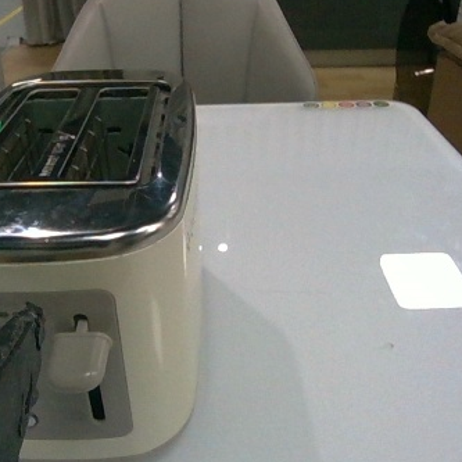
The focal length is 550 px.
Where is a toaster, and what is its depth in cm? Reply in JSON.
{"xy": [54, 267], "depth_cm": 25.6}
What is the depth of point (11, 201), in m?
0.275
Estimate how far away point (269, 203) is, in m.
0.631
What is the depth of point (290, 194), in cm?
64.5
